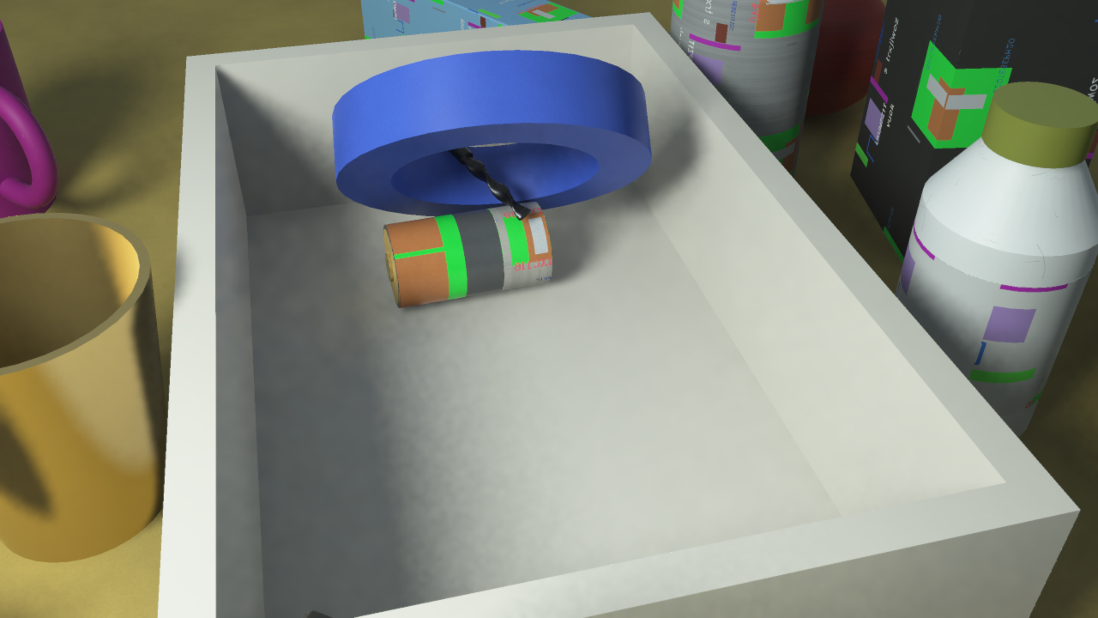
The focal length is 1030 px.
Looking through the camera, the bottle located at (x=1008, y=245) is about 0.303 m away.
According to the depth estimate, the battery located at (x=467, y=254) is 0.391 m from the camera.
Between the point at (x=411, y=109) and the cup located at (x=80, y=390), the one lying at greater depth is the point at (x=411, y=109).
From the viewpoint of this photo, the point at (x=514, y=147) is 0.415 m away.
